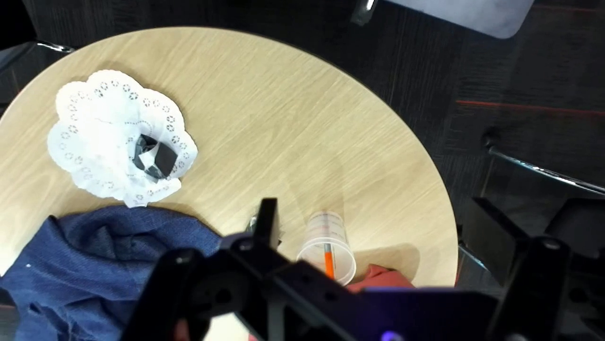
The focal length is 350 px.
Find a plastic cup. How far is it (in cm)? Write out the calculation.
Pixel: (326, 225)
Endpoints: (306, 230), (353, 257)
Size in the image = sqrt((353 - 306)^2 + (257 - 230)^2) = 54 px
True size: about 8.8 cm
Distance = focal length * true size / size in the image = 350 * 8.8 / 54 = 57.0 cm
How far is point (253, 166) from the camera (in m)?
0.580
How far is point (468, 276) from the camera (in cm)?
160.5
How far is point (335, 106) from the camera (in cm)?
53.3
